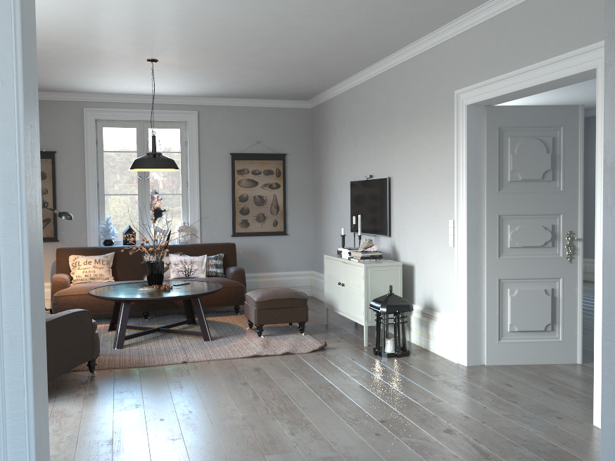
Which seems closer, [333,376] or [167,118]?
[333,376]

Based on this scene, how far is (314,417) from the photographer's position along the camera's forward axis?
3839mm

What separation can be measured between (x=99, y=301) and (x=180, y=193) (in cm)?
210

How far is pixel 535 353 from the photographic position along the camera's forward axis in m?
5.02

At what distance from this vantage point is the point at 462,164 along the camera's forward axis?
4.96 metres

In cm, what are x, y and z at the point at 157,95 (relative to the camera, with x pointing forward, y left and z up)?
(808, 194, 175)

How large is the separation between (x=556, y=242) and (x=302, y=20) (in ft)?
8.76

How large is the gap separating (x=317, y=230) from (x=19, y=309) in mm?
7568

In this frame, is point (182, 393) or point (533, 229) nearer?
point (182, 393)

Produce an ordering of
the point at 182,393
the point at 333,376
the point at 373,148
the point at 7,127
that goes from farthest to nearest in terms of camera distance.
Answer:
the point at 373,148 > the point at 333,376 > the point at 182,393 > the point at 7,127

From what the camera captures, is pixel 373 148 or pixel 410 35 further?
pixel 373 148

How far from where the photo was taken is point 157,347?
18.7 feet

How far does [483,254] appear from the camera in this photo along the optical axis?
16.4ft

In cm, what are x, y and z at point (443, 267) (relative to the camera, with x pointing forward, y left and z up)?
(533, -116, -31)

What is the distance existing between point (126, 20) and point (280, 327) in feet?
11.0

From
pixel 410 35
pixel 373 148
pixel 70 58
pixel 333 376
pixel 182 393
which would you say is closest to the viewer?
pixel 182 393

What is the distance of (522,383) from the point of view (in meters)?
4.50

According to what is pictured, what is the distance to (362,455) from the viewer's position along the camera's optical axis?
10.7 feet

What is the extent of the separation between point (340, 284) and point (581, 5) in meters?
3.43

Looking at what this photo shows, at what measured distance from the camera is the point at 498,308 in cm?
499

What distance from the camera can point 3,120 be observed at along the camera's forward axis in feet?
3.58

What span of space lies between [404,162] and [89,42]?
120 inches

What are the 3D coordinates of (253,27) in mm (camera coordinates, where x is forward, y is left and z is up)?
(5032, 434, 1637)
